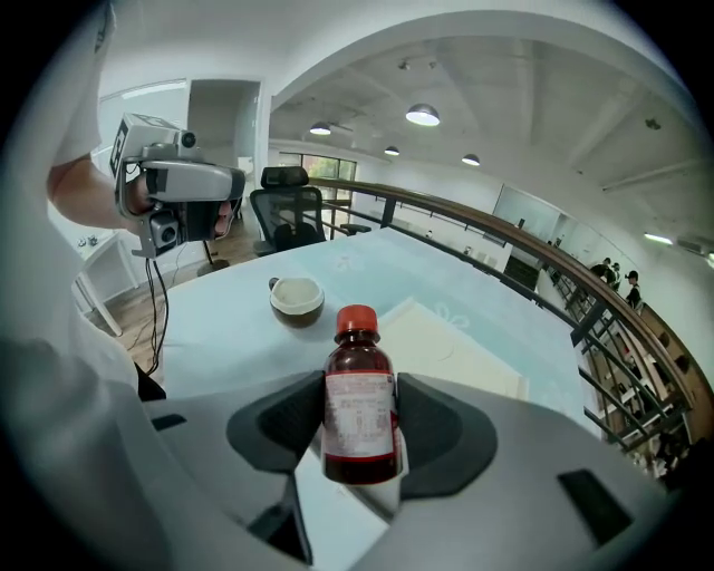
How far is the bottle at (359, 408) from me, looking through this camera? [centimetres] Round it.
Depth: 7 cm.
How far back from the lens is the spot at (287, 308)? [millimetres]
Roughly 273 mm.
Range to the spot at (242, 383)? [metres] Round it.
That's 0.21 m.
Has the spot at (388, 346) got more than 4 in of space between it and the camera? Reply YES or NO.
YES
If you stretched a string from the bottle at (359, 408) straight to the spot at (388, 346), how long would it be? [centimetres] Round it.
16 cm
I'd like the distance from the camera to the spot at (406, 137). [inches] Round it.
185 in, roughly.
